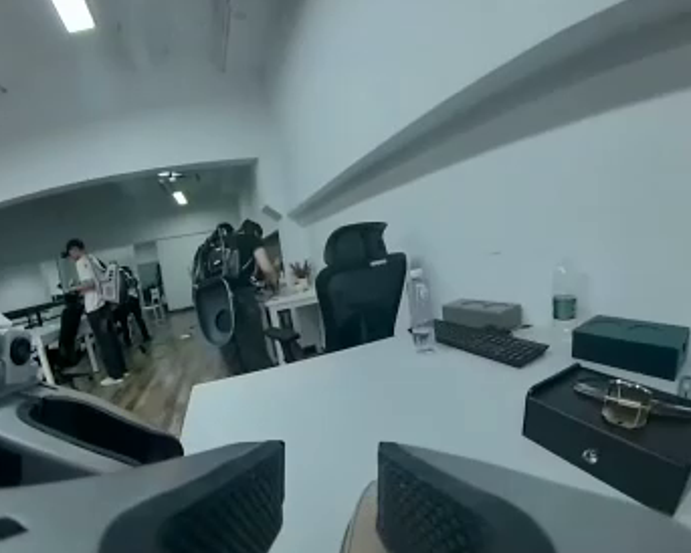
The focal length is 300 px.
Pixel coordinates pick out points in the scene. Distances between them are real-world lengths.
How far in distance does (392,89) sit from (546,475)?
1241 mm

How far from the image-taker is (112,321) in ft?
9.503

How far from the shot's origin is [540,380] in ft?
1.820

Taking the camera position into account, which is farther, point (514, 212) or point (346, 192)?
point (346, 192)

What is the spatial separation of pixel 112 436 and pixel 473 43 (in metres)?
1.050

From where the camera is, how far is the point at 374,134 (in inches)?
49.87

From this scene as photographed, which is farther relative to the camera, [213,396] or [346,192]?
[346,192]

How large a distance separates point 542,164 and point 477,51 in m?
0.357

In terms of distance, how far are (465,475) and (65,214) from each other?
6.175 m

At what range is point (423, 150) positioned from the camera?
1231 mm

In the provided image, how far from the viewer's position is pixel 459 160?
105.9cm

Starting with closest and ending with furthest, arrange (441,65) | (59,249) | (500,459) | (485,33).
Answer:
(500,459), (485,33), (441,65), (59,249)

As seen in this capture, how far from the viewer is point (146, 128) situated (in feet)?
8.290

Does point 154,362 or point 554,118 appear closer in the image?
point 554,118

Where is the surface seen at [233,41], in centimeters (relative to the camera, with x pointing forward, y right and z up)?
(232.6, -100.1, 217.8)

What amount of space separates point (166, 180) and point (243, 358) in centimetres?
401.5

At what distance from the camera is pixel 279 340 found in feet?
4.444

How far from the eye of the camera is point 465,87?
774 mm

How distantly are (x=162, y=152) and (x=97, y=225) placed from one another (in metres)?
2.839

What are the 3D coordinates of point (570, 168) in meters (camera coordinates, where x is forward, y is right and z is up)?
(0.686, 0.592, 0.289)

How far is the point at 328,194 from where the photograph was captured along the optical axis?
7.100 ft

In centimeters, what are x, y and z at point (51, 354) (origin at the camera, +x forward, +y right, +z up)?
(256.4, -335.3, -85.2)

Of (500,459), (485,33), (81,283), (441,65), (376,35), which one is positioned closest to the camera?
(500,459)
